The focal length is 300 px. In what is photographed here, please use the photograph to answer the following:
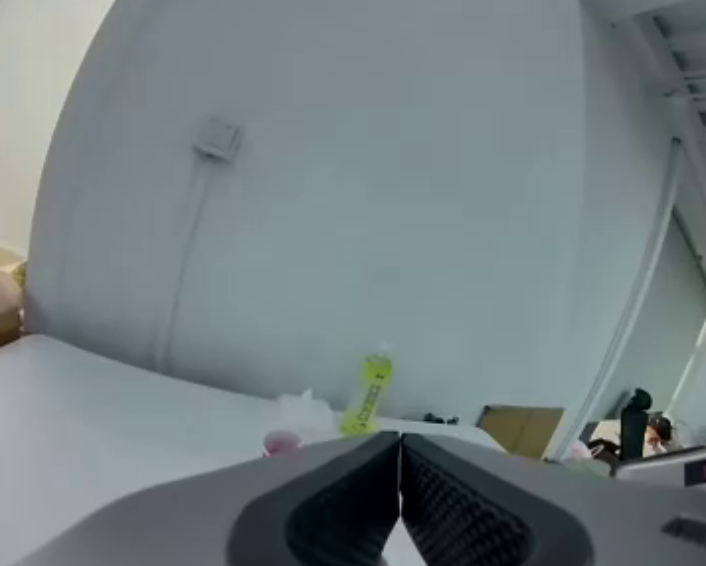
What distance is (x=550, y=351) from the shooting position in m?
1.092

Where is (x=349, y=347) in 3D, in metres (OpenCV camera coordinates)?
(-0.012, 0.169, 0.778)

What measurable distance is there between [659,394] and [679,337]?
927 millimetres

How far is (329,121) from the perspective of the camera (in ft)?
2.091

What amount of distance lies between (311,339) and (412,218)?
0.400m

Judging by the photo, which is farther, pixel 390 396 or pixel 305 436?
pixel 390 396

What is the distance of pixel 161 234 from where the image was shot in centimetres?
59.3

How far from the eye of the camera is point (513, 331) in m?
0.974

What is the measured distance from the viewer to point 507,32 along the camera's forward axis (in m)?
0.693

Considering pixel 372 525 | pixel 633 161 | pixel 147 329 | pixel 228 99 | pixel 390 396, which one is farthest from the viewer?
pixel 633 161

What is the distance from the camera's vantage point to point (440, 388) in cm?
91.3

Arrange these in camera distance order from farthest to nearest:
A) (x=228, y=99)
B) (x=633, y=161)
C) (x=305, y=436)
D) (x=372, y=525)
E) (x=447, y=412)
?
1. (x=633, y=161)
2. (x=447, y=412)
3. (x=228, y=99)
4. (x=305, y=436)
5. (x=372, y=525)

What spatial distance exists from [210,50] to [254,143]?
8.95 inches

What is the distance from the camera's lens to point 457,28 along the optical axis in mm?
652

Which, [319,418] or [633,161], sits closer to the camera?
[319,418]

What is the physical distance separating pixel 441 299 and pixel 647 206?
152.7 centimetres

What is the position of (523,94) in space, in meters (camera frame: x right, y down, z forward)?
(0.513, -0.610, 0.761)

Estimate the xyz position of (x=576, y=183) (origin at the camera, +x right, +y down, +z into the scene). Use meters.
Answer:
(0.841, -0.400, 0.924)

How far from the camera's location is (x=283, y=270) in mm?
687

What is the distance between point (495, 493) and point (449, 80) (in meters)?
0.894

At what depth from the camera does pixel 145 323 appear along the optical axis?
619 mm

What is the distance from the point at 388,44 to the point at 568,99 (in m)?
0.727
